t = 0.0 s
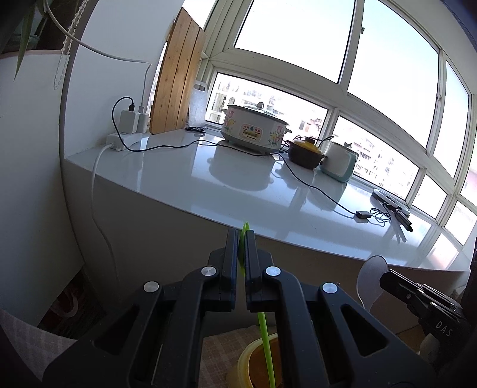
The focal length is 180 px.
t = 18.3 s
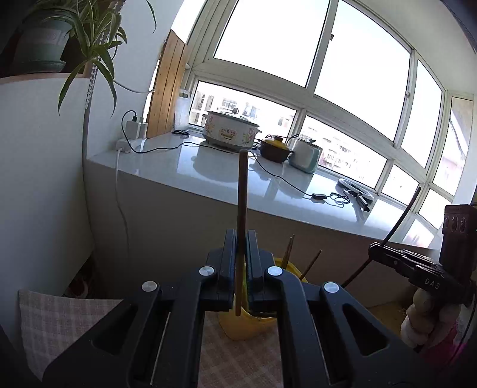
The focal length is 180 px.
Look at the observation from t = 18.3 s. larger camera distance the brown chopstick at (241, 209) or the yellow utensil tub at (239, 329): yellow utensil tub
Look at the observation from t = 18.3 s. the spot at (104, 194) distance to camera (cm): 37.1
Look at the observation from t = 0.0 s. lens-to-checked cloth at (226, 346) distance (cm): 22.3
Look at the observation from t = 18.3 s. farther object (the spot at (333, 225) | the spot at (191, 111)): spot at (191, 111)
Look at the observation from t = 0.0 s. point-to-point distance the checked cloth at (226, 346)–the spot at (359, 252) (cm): 27.8
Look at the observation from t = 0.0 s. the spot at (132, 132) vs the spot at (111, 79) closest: spot at (111, 79)
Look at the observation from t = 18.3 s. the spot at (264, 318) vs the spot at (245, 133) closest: spot at (264, 318)
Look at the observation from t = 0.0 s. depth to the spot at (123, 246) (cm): 27.6
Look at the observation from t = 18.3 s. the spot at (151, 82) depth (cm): 53.1
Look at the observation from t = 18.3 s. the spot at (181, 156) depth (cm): 56.3
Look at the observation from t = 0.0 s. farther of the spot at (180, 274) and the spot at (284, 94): spot at (284, 94)
